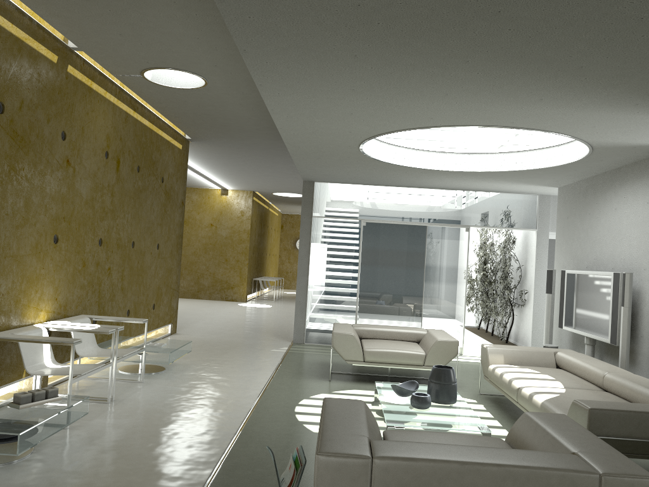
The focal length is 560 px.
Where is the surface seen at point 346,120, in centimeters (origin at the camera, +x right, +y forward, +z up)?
(20, 518, 113)

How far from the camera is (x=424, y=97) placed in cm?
432

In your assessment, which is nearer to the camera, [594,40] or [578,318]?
[594,40]

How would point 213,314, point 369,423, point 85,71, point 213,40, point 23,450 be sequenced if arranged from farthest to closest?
point 213,314
point 85,71
point 213,40
point 23,450
point 369,423

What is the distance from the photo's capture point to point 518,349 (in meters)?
6.12

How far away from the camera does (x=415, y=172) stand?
7.87 metres

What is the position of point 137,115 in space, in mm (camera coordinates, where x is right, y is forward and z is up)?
(-2421, 7291, 1657)

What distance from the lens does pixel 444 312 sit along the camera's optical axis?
9.22m

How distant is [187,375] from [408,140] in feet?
12.8

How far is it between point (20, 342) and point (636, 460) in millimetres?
4857

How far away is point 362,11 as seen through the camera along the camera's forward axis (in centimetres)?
289

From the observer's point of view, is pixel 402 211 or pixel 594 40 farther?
pixel 402 211

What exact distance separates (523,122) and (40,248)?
4.46 m

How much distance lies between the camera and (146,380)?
6017 millimetres

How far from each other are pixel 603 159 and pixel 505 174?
4.84ft

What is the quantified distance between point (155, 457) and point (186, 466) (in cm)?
27

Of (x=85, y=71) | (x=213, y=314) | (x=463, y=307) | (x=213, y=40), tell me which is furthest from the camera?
(x=213, y=314)

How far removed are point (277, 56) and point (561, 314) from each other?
5577 mm

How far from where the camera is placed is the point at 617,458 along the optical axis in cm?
261

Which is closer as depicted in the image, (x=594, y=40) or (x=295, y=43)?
(x=594, y=40)

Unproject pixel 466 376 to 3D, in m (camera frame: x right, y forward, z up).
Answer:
(1.85, 7.32, -1.74)

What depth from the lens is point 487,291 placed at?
1104 centimetres

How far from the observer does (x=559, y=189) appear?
27.5ft
